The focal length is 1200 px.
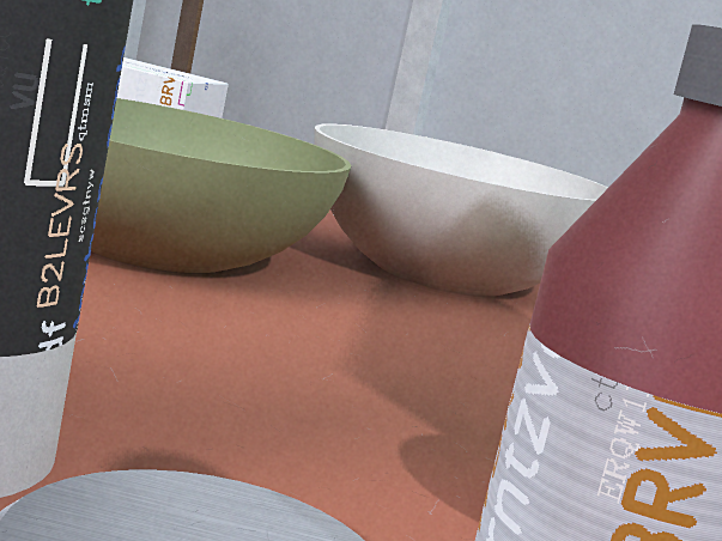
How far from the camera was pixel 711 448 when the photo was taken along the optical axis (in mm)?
199

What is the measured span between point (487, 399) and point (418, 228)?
16.3 cm

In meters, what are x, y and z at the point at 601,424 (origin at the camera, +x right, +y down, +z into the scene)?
(0.042, 0.027, 0.206)

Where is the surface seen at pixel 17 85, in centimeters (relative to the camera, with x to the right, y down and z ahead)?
(-8.1, -4.4, 28.5)

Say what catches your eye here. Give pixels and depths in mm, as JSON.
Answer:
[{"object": "bowl", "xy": [451, 211], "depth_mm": 626}, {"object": "bottle", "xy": [691, 334], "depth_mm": 197}]

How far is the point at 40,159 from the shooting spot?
0.967 ft

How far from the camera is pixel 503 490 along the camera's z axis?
226mm

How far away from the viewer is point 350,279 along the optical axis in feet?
2.165

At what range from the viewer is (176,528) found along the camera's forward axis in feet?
0.795

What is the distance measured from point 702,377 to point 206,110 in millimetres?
663

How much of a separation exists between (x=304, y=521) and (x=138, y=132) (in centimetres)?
47.0

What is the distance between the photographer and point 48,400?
1.062 ft

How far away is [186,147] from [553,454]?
0.516 metres

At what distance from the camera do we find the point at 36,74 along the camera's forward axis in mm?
287

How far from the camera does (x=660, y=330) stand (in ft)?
0.653
